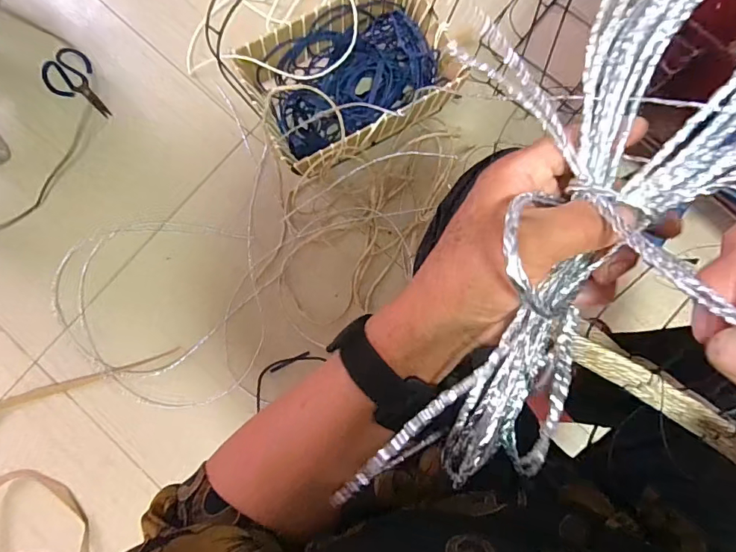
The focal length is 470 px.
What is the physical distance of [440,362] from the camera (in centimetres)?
25.3

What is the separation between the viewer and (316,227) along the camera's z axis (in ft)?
2.937

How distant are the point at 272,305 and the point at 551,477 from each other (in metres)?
0.595

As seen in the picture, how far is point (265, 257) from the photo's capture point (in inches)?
34.79

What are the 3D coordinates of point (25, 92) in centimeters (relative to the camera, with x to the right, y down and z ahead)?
(-68.8, -36.9, 94.9)

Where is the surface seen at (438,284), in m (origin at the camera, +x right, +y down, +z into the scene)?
(0.035, 0.004, 0.233)

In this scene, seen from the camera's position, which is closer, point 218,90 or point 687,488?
point 687,488

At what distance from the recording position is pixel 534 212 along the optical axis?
8.60 inches

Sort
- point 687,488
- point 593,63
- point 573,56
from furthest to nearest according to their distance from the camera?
point 573,56 > point 687,488 > point 593,63

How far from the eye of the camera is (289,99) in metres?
0.910

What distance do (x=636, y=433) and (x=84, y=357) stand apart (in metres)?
0.905

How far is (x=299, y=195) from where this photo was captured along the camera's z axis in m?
0.878

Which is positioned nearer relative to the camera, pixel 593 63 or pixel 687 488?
pixel 593 63

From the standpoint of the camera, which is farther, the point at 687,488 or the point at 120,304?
the point at 120,304

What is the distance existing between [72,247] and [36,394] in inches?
11.17

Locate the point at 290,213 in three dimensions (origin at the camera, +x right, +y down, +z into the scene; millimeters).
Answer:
(-144, -116, 880)

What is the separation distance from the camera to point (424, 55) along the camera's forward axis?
2.771 feet

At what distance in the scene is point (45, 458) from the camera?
87.8 cm

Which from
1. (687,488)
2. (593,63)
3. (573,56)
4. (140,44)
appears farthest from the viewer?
(140,44)

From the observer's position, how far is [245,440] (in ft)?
0.945

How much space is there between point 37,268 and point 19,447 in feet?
1.105

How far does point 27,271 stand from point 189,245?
314 mm

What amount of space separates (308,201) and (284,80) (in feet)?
0.760
